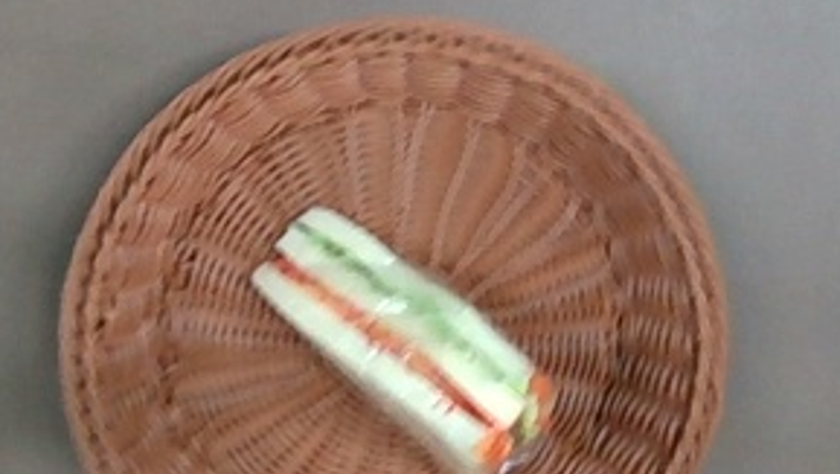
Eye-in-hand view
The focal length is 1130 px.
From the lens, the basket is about 53.6 centimetres away.
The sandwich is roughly 5.3 centimetres across.
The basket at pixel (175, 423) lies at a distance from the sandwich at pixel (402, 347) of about 14.1 centimetres.
